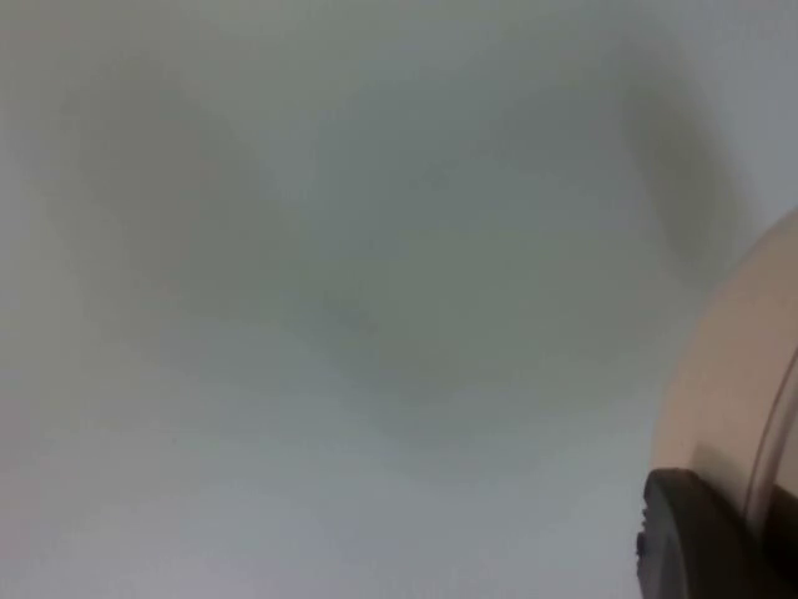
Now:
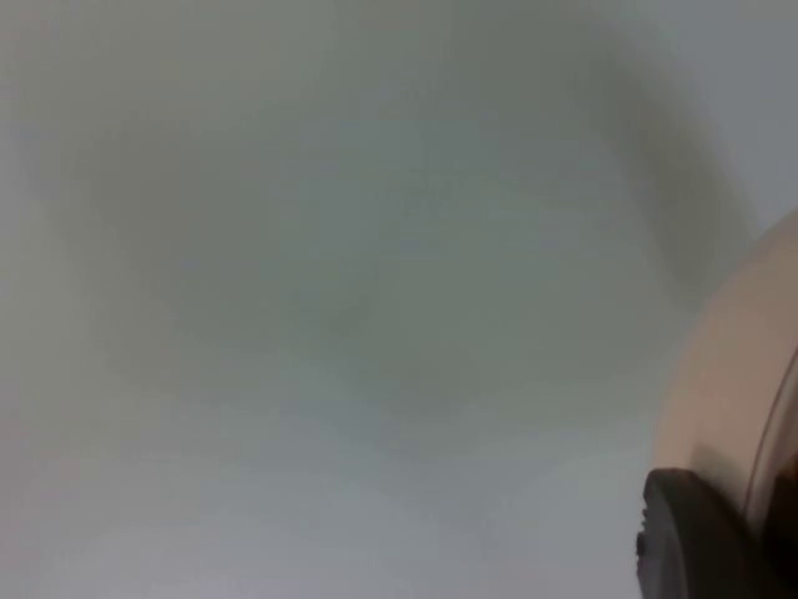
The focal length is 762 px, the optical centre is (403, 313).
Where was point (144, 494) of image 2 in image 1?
[145, 436]
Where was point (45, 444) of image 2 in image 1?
[46, 386]
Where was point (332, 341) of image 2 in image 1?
[331, 283]
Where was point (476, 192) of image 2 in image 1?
[477, 132]
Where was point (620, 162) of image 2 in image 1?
[622, 101]
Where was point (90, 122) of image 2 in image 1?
[84, 60]
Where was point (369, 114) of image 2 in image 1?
[368, 51]
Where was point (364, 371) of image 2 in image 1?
[364, 313]
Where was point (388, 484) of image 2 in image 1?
[388, 426]
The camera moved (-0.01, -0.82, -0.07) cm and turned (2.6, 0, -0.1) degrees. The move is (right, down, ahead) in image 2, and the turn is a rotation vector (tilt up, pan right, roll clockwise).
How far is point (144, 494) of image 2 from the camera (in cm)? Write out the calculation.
Match in image 1: (145, 436)
Lens distortion: small
Corrected for the turn = (145, 436) rotated by (-2.6, 0, 0.1) degrees = (143, 471)
Parallax in y = 471 - 494 = -23 px
Pixels from centre = 471 - 313 = 158 px
Depth = (focal length × move down - pixels from centre × move ahead) / parallax = (762 × (-0.82) - 158 × (-0.07)) / (-23) = (-624.84 - (-11.06)) / (-23) = -613.78 / (-23) = 26.7 cm
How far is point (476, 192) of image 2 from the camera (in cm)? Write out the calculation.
Match in image 1: (477, 132)
Lens distortion: small
Corrected for the turn = (477, 132) rotated by (-2.6, 0, 0.1) degrees = (477, 168)
Parallax in y = 168 - 192 = -24 px
Pixels from centre = 168 - 313 = -145 px
Depth = (focal length × move down - pixels from centre × move ahead) / parallax = (762 × (-0.82) - (-145) × (-0.07)) / (-24) = (-624.84 - 10.15) / (-24) = -634.99 / (-24) = 26.5 cm
